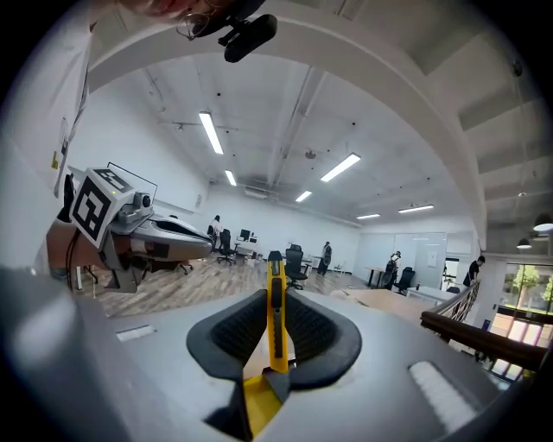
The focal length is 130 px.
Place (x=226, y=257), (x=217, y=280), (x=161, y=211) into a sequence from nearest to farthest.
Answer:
(x=217, y=280), (x=161, y=211), (x=226, y=257)

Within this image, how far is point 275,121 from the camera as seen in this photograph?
7.583 feet

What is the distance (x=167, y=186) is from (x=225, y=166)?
2134 millimetres

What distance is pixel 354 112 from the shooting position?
1774mm

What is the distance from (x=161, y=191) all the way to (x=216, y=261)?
9.012 feet

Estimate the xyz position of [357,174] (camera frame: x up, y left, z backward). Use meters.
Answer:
(1.549, -2.578, -3.627)

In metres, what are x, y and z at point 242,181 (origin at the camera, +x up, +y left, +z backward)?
(1.796, 1.441, -5.379)

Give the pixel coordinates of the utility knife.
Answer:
[275, 303]

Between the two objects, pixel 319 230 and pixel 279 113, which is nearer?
pixel 279 113

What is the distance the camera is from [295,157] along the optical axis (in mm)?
3584

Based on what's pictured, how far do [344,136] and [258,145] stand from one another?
2121 mm

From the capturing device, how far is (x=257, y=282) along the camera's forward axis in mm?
3219

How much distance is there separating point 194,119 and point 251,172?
2684 mm

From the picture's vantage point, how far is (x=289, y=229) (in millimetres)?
5782

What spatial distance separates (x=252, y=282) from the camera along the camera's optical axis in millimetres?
3148

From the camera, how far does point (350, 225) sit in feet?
19.835

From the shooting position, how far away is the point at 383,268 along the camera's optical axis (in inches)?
167.33

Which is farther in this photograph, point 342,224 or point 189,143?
point 342,224
